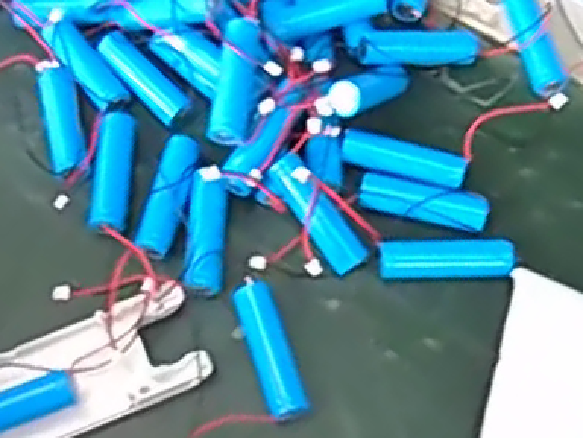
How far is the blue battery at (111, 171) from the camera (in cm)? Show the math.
Endpoints: (118, 110), (107, 228)
True span ≈ 4.9 cm
Span in the image = √((118 − 107)² + (228 − 110)²) = 119 px
Focal length ≈ 930 px
Depth = focal length × true span / span in the image = 930 × 4.9 / 119 = 38.3 cm
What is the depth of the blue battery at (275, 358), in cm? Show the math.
Endpoints: (245, 281), (291, 419)
True span ≈ 5.4 cm
Span in the image = √((291 − 245)² + (419 − 281)²) = 145 px
Depth = focal length × true span / span in the image = 930 × 5.4 / 145 = 34.6 cm
